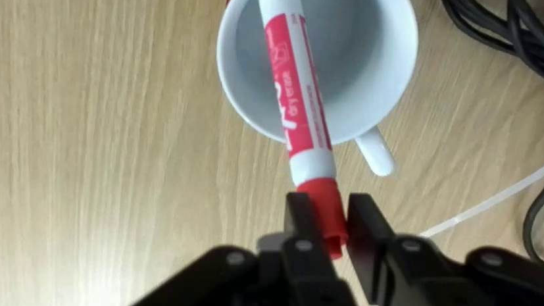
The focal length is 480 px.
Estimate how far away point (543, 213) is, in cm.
36.9
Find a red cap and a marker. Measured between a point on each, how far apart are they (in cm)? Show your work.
Red cap: at (320, 195), depth ≈ 16.9 cm
Marker: at (300, 92), depth ≈ 18.7 cm
Difference in the image plane ≈ 3.9 cm
Depth difference = 18.7 − 16.9 = 1.8 cm
Distance = √(difference in the image plane² + depth difference²) = √(3.9² + 1.8²) = 4.3 cm
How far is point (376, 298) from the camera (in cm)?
13.6
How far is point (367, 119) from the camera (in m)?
0.24
